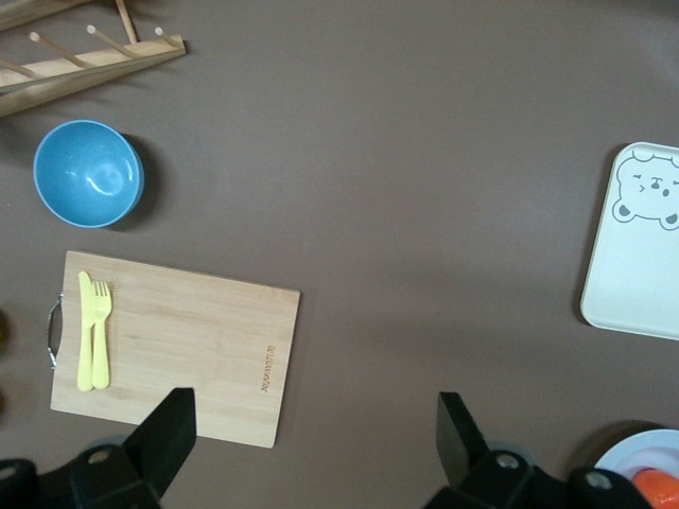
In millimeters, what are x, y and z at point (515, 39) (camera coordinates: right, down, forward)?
(235, -299, 556)

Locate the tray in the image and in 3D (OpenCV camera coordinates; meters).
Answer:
(637, 256), at (0.421, -0.004, 0.583)

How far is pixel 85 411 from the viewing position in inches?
23.40

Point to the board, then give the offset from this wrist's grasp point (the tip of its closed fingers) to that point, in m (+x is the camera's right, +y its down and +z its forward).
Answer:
(181, 344), offset (-0.219, 0.059, 0.419)

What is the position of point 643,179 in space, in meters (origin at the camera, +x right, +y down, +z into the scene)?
(0.422, -0.111, 0.572)

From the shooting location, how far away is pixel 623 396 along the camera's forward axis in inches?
24.00

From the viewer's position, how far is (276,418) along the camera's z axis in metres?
0.598

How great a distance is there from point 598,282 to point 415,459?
1.227ft

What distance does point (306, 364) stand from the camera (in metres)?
0.600

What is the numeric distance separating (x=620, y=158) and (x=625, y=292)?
0.190 meters

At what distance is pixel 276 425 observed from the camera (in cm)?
60.0

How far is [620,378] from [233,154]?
65.0 cm

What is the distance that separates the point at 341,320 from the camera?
59.4cm

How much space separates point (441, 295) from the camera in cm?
59.2

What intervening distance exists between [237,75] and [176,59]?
0.278 feet

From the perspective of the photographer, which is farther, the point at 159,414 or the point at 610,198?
the point at 610,198

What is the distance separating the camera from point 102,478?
0.096m

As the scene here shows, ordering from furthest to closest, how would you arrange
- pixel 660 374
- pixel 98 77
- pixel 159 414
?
1. pixel 660 374
2. pixel 98 77
3. pixel 159 414

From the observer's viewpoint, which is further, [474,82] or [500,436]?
[500,436]
